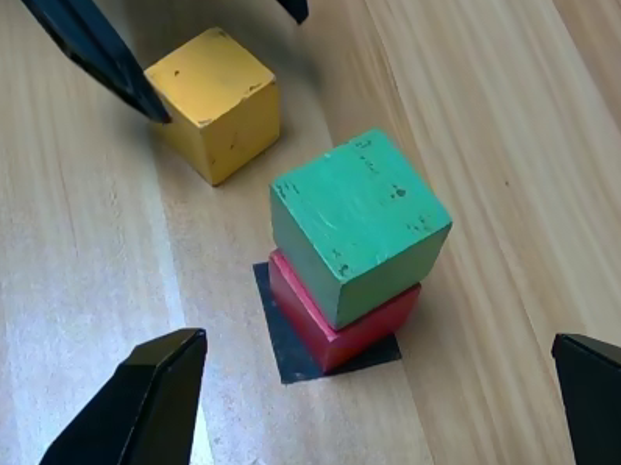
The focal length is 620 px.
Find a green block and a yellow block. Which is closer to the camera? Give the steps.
Green block: at (359, 222), depth ≈ 17.6 cm
Yellow block: at (217, 89), depth ≈ 24.4 cm
Comparison: 17.6 < 24.4
Answer: green block
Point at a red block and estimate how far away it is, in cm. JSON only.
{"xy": [331, 347], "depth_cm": 21.1}
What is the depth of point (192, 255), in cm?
25.4
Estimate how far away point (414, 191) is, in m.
0.181
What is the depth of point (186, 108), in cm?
23.8
